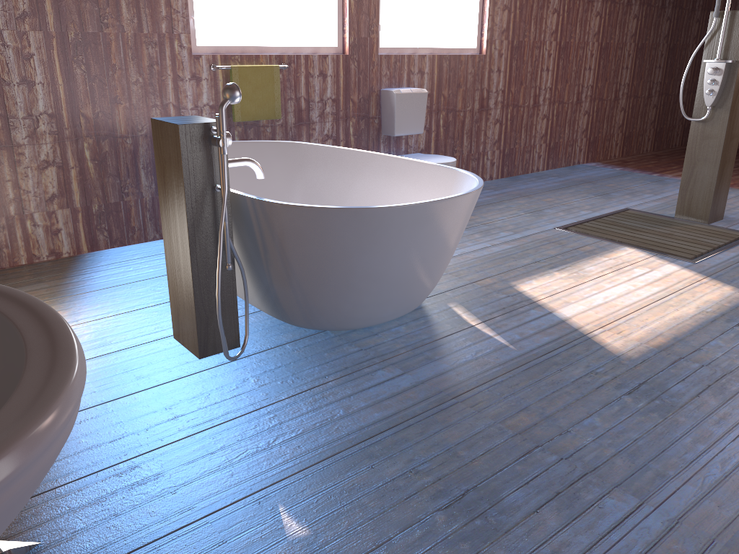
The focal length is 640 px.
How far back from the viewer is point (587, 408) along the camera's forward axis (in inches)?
91.2

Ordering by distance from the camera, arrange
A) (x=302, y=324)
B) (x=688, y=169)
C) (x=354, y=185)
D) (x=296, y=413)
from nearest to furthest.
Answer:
(x=296, y=413) < (x=302, y=324) < (x=354, y=185) < (x=688, y=169)

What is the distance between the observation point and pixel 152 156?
410 cm

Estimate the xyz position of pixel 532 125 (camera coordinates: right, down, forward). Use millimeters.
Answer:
(1640, -1531, 6449)

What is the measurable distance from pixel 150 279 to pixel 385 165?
1454mm

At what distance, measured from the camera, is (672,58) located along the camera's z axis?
25.7ft

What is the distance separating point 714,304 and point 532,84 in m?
3.62

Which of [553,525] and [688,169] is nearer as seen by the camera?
[553,525]

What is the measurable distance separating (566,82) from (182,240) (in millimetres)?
5281

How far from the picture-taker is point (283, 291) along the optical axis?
275cm

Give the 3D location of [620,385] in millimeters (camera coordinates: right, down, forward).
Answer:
(971, 421, 2478)

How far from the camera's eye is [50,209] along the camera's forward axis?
3798mm

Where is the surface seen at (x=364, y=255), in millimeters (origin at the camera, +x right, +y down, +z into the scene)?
(-19, -85, 2556)

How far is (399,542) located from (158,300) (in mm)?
2034

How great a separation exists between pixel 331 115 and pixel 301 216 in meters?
2.62

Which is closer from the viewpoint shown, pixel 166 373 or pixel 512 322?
pixel 166 373

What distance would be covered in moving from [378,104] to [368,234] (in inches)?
115

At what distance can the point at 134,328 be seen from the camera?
2933 mm

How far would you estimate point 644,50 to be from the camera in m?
7.40

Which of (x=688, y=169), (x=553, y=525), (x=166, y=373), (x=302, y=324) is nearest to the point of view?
(x=553, y=525)

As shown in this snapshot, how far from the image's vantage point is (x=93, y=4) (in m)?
3.65

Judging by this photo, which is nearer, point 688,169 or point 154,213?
point 154,213

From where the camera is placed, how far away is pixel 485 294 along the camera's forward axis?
11.1 feet
